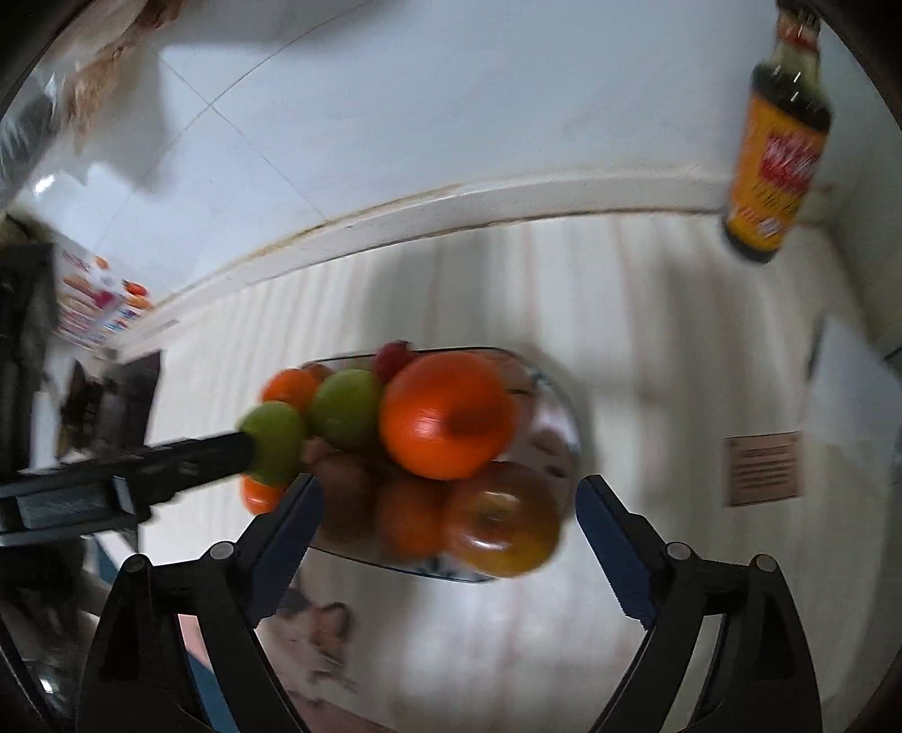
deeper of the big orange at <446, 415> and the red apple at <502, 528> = big orange
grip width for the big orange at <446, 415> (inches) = 3.2
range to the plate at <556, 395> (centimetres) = 21.0
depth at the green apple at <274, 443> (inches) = 8.0
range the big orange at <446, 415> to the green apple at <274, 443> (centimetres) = 11.6
